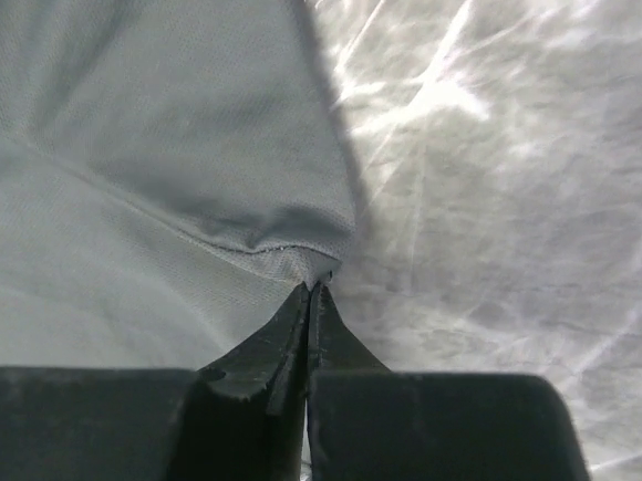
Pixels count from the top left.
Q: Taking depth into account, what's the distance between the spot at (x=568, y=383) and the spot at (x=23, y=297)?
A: approximately 24.0 centimeters
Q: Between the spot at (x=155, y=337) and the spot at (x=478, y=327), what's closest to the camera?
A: the spot at (x=478, y=327)
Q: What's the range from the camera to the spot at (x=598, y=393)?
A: approximately 16.4 centimeters
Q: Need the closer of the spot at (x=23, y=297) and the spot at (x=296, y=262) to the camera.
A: the spot at (x=296, y=262)
